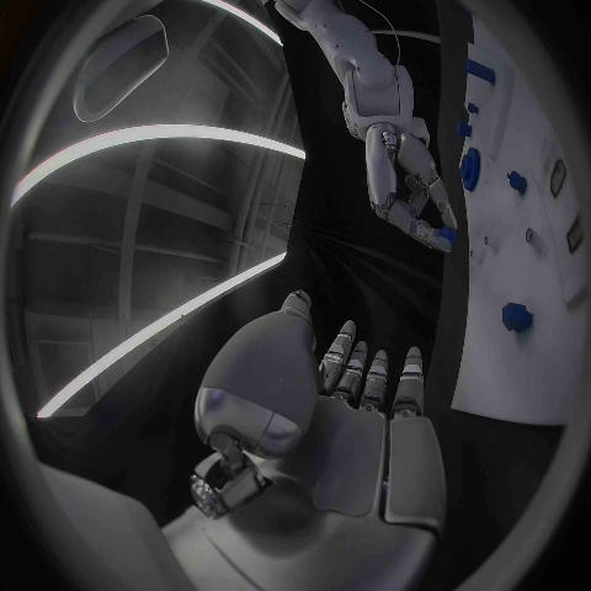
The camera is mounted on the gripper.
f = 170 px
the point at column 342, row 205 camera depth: 1.14 meters
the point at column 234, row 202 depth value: 2.31 meters
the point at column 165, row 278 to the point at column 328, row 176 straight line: 2.13 meters
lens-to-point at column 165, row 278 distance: 1.80 meters
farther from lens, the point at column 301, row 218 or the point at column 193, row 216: The point at column 193, row 216
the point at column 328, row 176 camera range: 1.20 meters
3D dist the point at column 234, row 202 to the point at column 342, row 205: 1.85 meters
